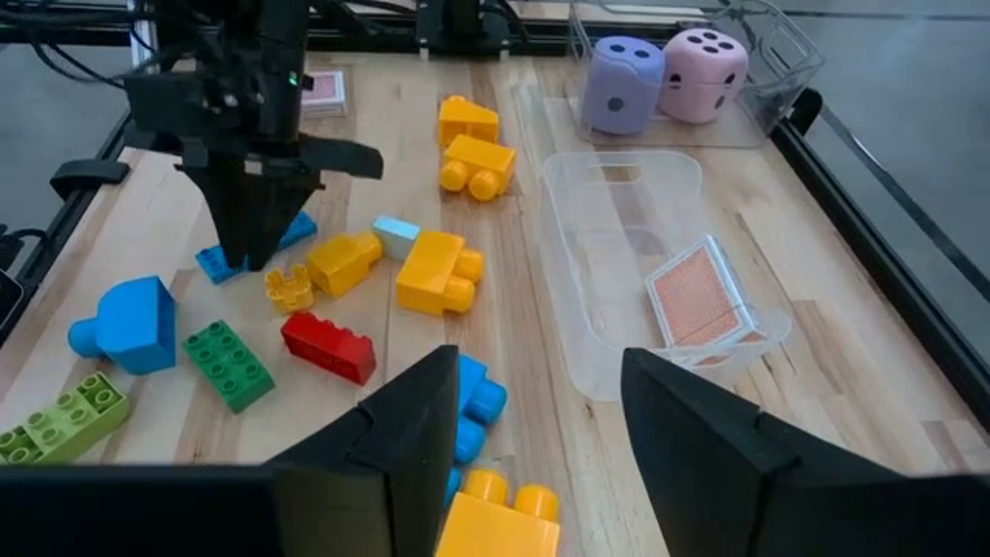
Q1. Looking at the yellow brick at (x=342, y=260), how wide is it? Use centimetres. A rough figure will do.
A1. 4 centimetres or so.

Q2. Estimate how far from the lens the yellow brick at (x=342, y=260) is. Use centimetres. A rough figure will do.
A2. The camera is 40 centimetres from the yellow brick at (x=342, y=260).

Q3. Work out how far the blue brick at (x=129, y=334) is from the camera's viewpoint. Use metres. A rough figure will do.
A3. Depth: 0.34 metres.

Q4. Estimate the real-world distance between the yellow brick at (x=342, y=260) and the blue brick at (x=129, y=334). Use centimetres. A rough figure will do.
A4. Just about 15 centimetres.

